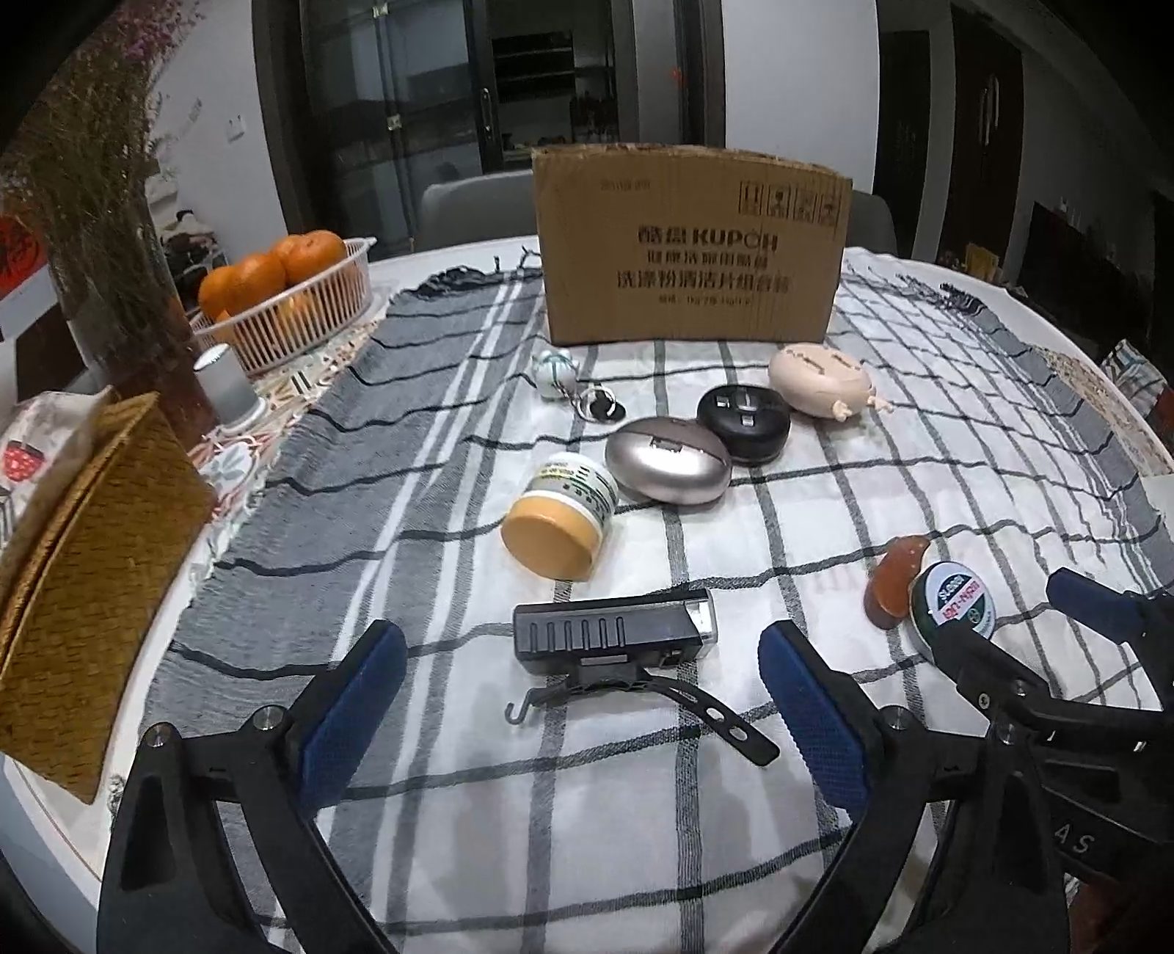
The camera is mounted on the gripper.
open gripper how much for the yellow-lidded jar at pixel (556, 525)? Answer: 3.6 centimetres.
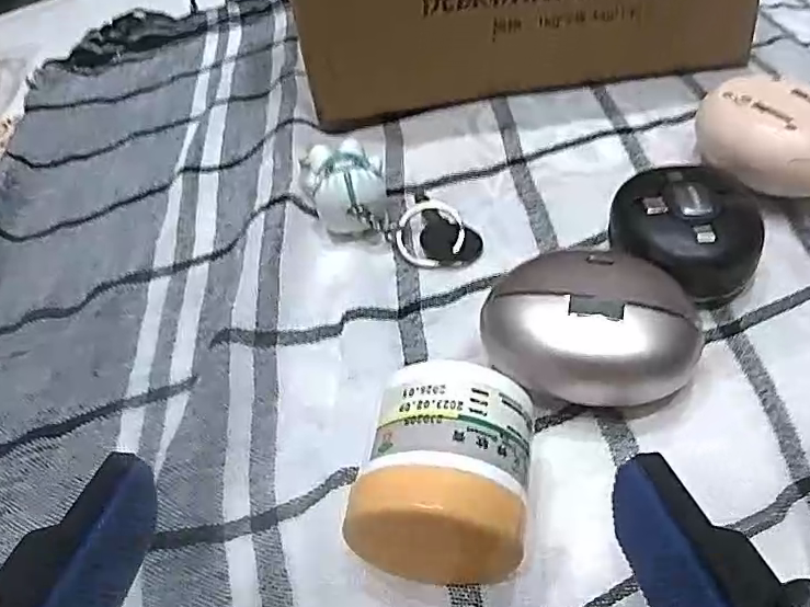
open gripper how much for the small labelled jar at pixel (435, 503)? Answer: 3.5 centimetres.
